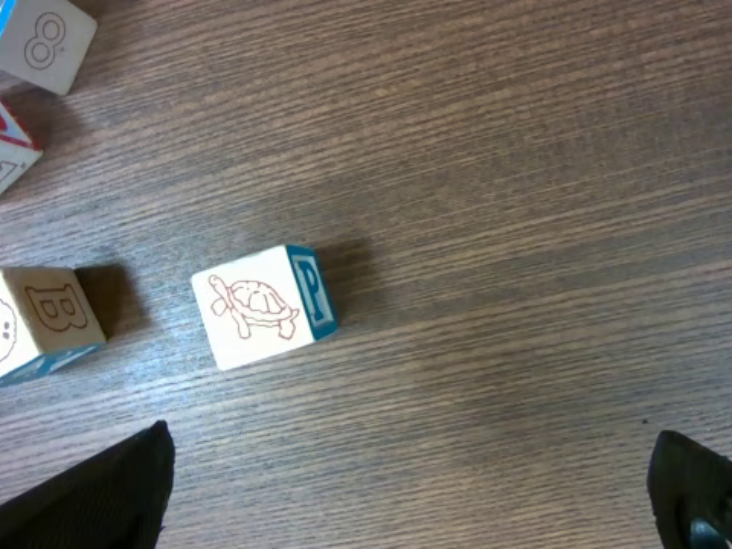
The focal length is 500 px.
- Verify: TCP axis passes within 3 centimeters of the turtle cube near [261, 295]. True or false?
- False.
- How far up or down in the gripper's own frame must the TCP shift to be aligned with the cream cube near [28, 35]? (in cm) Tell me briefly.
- The gripper should go 7.5 centimeters up.
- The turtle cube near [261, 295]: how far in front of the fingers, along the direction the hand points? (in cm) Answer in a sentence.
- Moving straight along its axis, the tool tip reaches the level of the turtle cube near [261, 295] after 5.4 centimeters.
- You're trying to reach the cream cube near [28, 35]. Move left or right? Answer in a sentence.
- The side of the gripper that the cream cube near [28, 35] is on is the left.
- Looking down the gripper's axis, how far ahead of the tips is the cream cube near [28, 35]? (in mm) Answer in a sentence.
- Projected onto the approach axis, the distance from the fingertips to the cream cube near [28, 35] comes to 103 millimeters.
